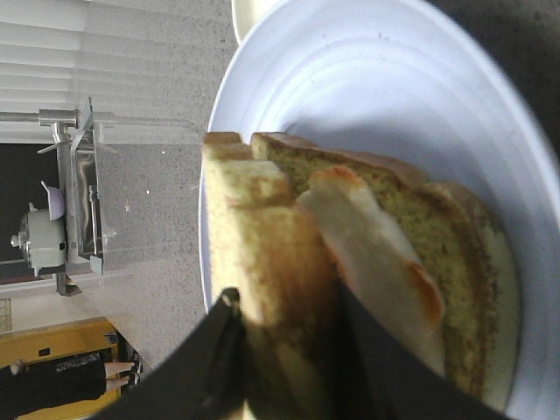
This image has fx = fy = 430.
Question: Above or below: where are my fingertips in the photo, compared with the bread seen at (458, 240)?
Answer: Below

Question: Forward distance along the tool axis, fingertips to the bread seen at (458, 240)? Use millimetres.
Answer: 10 millimetres

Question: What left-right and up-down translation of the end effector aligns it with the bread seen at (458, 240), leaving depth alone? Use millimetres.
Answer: Right by 46 millimetres / up by 19 millimetres

